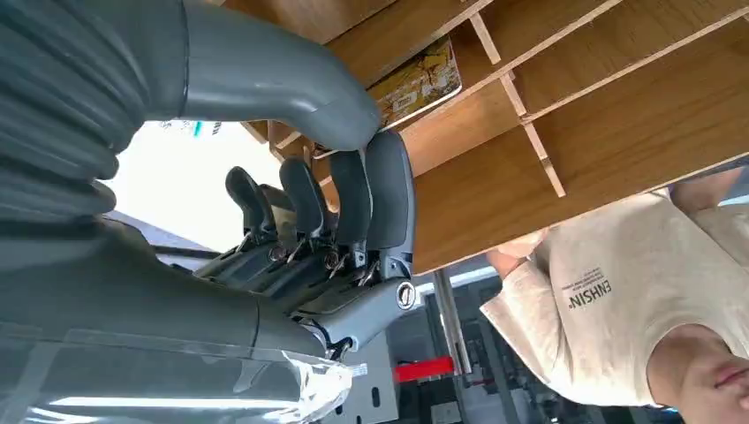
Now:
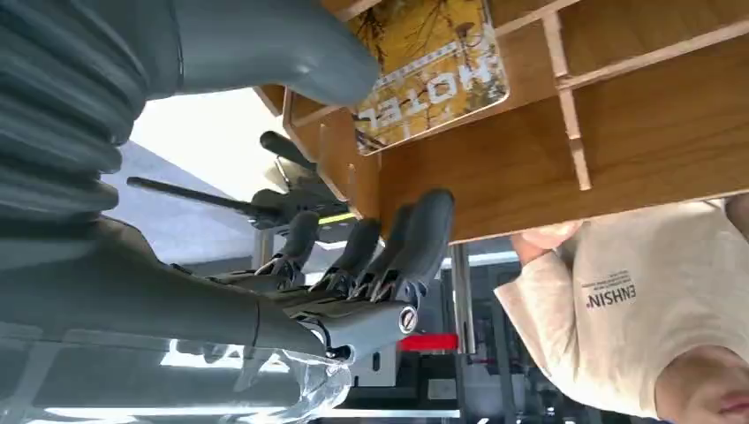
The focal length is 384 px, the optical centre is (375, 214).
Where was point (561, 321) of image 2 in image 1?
[548, 326]
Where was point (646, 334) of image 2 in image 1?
[627, 324]
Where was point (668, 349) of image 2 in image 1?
[650, 334]
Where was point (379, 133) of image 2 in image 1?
moved
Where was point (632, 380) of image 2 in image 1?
[625, 371]
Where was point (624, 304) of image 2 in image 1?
[603, 299]
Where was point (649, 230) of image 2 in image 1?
[611, 227]
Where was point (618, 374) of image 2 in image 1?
[611, 368]
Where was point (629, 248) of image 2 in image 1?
[597, 246]
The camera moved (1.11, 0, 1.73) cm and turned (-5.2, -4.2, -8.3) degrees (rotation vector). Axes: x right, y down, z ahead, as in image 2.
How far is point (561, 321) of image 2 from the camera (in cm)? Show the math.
Same point in image 1: (548, 326)
Lens distortion: small
Corrected for the turn = (548, 326) rotated by (5.2, 4.2, 8.3) degrees = (562, 318)
Disparity in y = 318 − 321 = -3 px, too small to triangulate
Estimated depth ≈ 70.0 cm
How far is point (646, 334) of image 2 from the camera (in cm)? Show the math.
Same point in image 1: (627, 324)
Lens distortion: small
Corrected for the turn = (627, 324) rotated by (5.2, 4.2, 8.3) degrees = (645, 330)
Disparity in y = 330 − 334 = -4 px, too small to triangulate
Estimated depth ≈ 63.2 cm
